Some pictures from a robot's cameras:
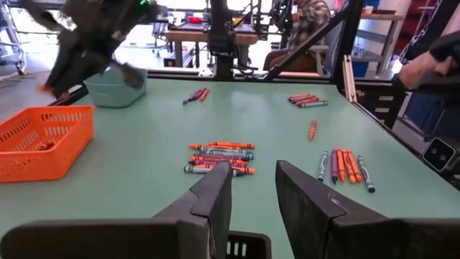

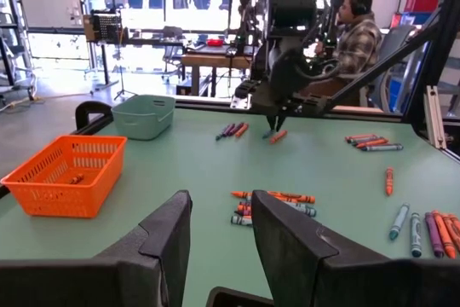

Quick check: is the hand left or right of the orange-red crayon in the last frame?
left

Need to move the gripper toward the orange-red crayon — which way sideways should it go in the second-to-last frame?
right

